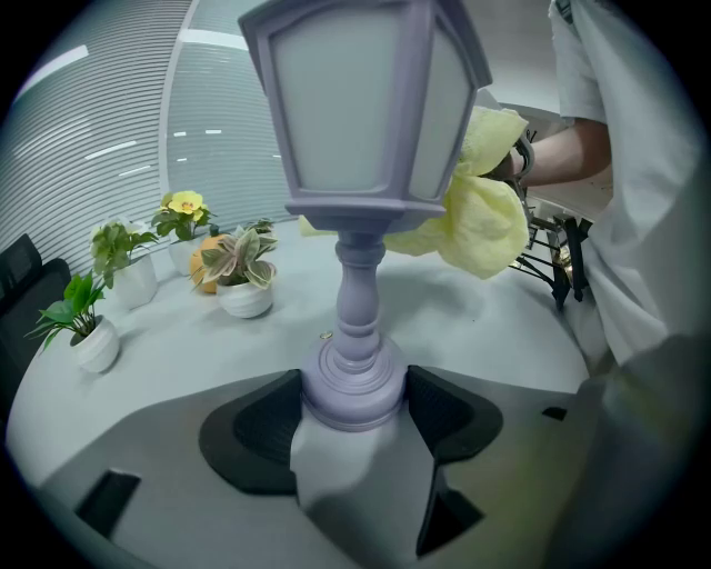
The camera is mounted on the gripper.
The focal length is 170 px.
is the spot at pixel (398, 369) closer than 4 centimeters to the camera No.
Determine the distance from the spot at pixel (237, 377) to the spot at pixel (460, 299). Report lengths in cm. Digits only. 25.8
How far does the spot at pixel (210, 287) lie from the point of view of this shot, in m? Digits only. 0.186
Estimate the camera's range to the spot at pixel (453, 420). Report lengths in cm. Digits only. 5.0
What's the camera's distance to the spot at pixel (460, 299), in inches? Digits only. 8.1
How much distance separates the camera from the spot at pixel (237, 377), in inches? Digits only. 4.0
